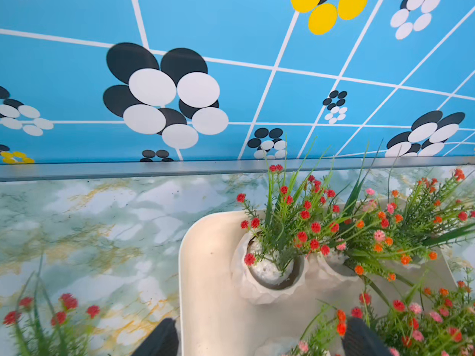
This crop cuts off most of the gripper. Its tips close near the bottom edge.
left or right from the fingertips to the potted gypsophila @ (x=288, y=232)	right
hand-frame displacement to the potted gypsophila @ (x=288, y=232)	right by 0.034 m, down by 0.067 m, forward by 0.152 m
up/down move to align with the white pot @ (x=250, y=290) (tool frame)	down by 0.155 m
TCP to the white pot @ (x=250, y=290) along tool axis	0.161 m
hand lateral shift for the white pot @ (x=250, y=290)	left by 0.006 m
